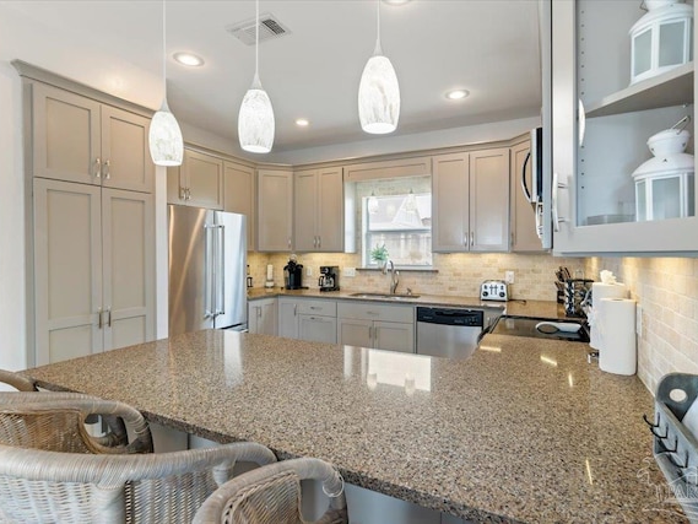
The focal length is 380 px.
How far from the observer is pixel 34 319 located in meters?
2.21

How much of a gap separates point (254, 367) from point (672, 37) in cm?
147

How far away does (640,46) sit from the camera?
2.42 ft

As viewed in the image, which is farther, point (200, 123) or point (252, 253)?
point (252, 253)

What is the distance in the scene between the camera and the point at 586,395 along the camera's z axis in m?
1.13

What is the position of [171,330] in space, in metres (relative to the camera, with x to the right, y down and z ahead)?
(-1.43, 0.55, 3.11)

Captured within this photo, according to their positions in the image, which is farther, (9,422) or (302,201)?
(302,201)

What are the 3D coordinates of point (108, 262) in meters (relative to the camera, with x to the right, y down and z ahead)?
(-1.60, 0.00, 2.59)

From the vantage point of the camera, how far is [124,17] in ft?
7.28

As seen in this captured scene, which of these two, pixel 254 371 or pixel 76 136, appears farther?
pixel 76 136

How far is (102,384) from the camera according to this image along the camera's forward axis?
1.29 m

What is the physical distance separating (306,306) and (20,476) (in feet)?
11.7

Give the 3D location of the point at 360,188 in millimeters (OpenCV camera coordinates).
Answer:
(139, -895, 4599)

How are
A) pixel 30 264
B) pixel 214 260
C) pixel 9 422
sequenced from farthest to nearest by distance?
pixel 214 260 > pixel 30 264 > pixel 9 422

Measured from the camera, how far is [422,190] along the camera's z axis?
4.30m

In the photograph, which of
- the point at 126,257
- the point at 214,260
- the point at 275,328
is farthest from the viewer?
the point at 275,328

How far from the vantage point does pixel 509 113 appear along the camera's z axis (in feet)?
11.5

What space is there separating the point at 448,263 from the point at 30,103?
3.50m

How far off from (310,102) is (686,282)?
10.0 ft

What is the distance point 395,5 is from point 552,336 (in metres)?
2.01

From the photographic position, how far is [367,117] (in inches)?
49.7

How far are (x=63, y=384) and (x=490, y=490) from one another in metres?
1.34

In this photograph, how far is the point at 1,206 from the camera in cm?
211
